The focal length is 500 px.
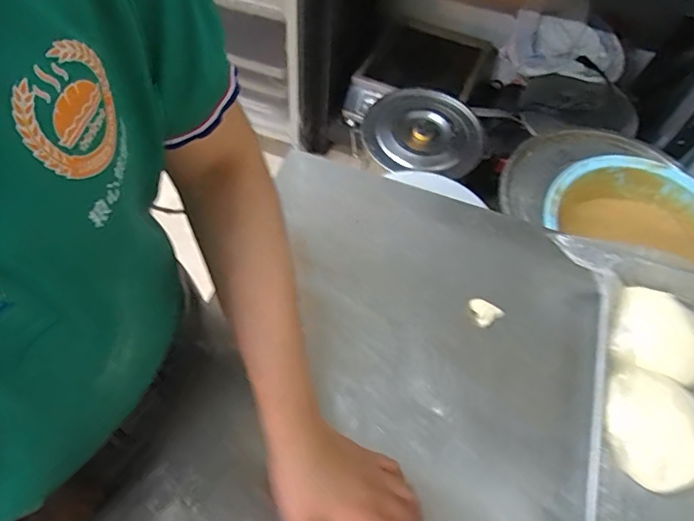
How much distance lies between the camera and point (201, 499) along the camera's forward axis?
0.441 metres

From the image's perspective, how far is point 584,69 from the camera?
1.505 m

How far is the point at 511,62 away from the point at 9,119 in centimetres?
169.0

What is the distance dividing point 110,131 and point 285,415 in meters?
0.241

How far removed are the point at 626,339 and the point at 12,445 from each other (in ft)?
1.754

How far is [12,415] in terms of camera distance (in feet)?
0.726

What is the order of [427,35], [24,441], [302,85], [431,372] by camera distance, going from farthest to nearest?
[427,35], [302,85], [431,372], [24,441]

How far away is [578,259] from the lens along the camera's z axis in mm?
542

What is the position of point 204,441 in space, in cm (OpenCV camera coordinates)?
(-13.5, 17.2, 46.9)

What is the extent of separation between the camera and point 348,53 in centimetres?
152.3

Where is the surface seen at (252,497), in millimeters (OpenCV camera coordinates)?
(-86, 216, 452)

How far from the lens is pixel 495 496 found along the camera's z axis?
1.501 feet

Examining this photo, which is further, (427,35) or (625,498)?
(427,35)

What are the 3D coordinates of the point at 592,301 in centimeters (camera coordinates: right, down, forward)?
(28.2, 4.7, 58.3)

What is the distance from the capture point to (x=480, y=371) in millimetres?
526

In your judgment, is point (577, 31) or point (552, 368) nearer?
point (552, 368)

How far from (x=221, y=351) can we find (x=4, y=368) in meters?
0.317

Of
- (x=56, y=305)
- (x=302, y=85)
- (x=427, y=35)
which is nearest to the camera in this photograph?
(x=56, y=305)

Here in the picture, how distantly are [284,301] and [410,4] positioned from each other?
1891 millimetres

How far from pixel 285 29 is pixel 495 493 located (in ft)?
3.820

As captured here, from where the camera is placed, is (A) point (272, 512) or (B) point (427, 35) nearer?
(A) point (272, 512)

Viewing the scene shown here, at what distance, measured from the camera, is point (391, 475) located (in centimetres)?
42.1

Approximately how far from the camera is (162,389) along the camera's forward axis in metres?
0.482
